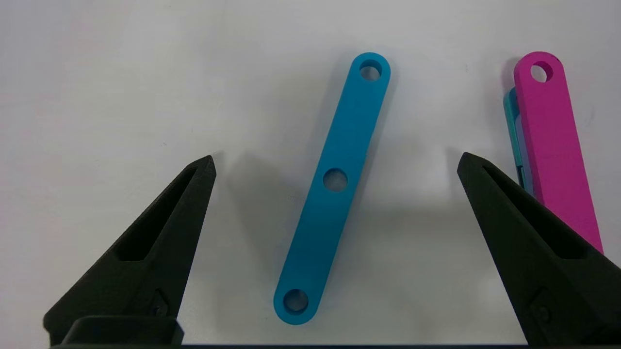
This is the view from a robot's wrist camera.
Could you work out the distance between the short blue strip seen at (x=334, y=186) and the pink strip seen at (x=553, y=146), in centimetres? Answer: 9.2
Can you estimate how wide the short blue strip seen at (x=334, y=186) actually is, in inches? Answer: 0.7
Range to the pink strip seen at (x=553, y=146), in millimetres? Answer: 129
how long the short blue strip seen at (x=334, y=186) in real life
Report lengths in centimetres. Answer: 11.9
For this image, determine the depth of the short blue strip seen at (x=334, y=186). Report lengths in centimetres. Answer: 13.6
